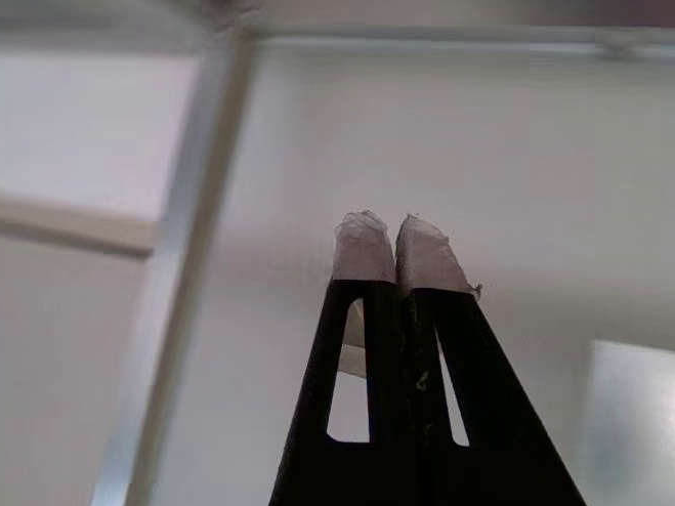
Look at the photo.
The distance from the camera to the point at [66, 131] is 0.640 meters.
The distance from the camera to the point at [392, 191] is 0.423 meters.
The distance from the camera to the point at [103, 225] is 0.626 meters.
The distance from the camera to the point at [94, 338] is 0.683 meters.
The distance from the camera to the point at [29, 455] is 0.712 meters.
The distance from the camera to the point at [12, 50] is 0.668 meters.
